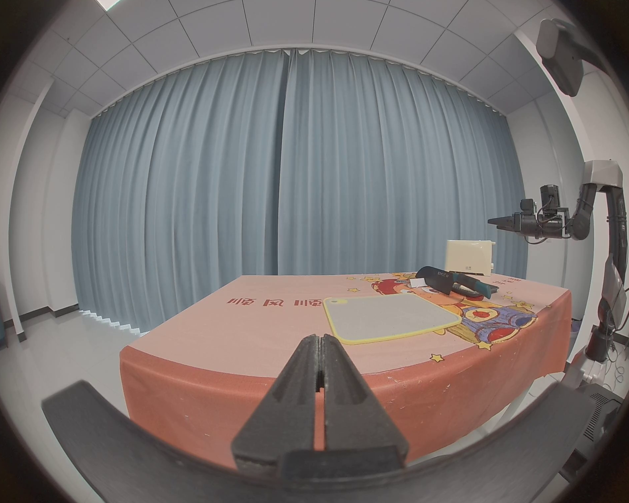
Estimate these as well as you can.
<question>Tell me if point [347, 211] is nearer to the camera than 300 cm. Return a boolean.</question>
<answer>true</answer>
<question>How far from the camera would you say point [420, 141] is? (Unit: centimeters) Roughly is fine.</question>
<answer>approximately 119 cm</answer>
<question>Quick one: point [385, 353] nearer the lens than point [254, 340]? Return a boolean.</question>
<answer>true</answer>
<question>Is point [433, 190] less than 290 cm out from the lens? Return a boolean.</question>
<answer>true</answer>
